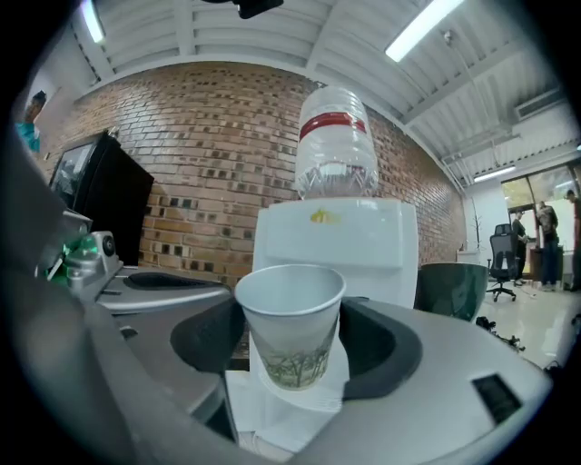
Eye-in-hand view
> Checking: how far is point (329, 146) from my camera right now? Answer in mm. Just the number.
285
> i need the depth for the white paper cup located at (290, 328)
Answer in mm. Just the number.
58
> Camera-to-point (410, 169) range? Answer in mm. Just the number.
1215
> distance camera point (222, 211)
Answer in mm. Just the number.
627
